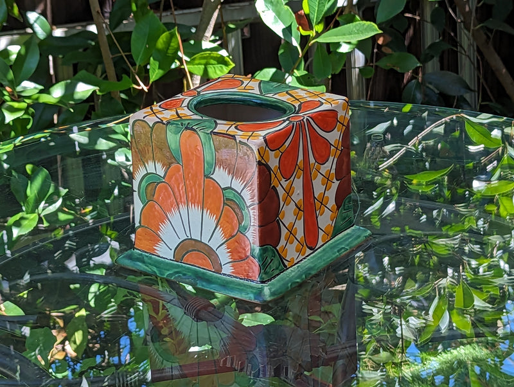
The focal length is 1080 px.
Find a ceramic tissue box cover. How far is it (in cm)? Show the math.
Location: (243, 187)
Edge pixels: (135, 214), (349, 158)
Span in the image = √((349 - 135)² + (214 - 158)²) = 221 px
Actual span ≈ 18.5 cm
Depth = focal length × actual span / span in the image = 1080 × 18.5 / 221 = 90.4 cm
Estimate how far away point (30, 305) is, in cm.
88.5
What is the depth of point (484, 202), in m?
1.014
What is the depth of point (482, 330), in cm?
82.3
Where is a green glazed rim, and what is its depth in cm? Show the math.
Location: (247, 285)
Edge pixels: (118, 264), (369, 237)
Span in the image = √((369 - 118)² + (264 - 237)²) = 252 px
Actual span ≈ 21.2 cm
Depth = focal length × actual span / span in the image = 1080 × 21.2 / 252 = 90.9 cm
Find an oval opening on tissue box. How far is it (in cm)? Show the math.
Location: (241, 107)
Edge pixels: (191, 105), (293, 110)
Span in the image = √((293 - 191)² + (110 - 105)²) = 102 px
Actual span ≈ 9.1 cm
Depth = focal length × actual span / span in the image = 1080 × 9.1 / 102 = 96.4 cm
